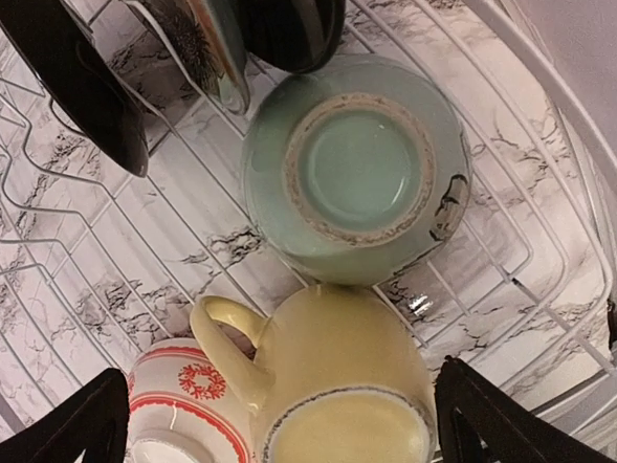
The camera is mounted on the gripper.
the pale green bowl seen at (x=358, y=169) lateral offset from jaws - right: 2.7 cm
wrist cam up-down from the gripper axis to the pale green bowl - up: 4.7 cm
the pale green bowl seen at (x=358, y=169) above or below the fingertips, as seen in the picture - above
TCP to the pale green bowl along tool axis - 5.3 cm
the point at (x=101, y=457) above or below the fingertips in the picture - below
